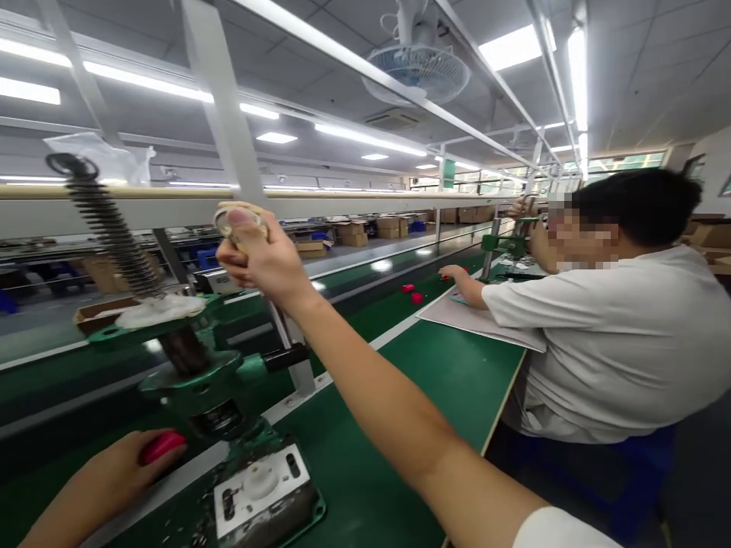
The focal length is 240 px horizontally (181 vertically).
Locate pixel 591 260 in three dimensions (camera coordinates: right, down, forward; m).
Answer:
(0.528, -0.041, 0.523)

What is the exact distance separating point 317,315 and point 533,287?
57.0 cm

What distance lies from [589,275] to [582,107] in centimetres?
129.5

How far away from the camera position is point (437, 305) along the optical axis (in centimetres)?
85.4

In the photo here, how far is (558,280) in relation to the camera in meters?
0.537

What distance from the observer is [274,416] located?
440 mm

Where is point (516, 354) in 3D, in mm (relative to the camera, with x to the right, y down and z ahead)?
(382, 270, 573)

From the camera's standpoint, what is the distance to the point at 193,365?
0.642ft

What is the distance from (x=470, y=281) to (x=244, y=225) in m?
0.786

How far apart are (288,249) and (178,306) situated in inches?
4.46

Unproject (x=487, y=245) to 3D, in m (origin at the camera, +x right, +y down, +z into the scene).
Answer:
(0.500, -0.157, 0.946)

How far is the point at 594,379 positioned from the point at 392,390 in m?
0.630

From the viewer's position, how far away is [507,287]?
24.31 inches

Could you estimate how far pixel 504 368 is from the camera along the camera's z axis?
53.4cm

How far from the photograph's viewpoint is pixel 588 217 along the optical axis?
1.690 feet

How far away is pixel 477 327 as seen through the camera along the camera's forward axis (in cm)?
68.4

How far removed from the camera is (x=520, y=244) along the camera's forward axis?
852 millimetres
